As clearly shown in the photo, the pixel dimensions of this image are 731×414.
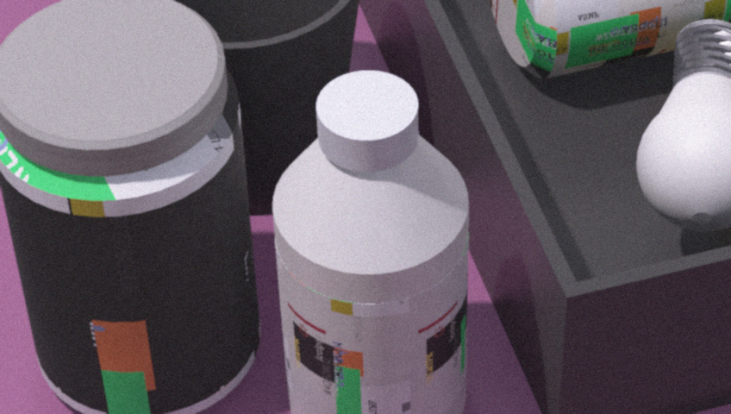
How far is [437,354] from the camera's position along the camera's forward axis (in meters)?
0.664

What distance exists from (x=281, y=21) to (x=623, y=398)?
0.663 feet

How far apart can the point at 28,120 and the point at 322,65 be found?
0.447 feet

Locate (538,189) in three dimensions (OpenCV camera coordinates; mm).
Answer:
(64, -7, 774)

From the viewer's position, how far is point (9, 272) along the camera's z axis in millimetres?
756

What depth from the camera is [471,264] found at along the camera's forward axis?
0.753 metres

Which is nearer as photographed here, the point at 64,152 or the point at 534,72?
the point at 64,152

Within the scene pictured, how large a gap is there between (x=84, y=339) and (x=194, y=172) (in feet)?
0.256

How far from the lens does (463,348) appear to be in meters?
0.682

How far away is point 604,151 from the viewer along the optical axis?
0.787 metres

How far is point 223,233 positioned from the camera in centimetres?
65.7

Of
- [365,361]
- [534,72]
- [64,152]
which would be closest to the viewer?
[64,152]

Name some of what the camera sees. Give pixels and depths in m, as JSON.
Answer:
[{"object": "bottle", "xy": [372, 260], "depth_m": 0.624}, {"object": "bulb", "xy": [693, 134], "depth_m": 0.696}]

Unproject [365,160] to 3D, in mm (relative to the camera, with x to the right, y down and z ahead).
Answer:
(0, -13, 612)

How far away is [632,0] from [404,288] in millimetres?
189

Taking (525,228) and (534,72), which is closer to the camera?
(525,228)

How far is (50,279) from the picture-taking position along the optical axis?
657 millimetres

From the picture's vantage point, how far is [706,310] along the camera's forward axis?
0.665m
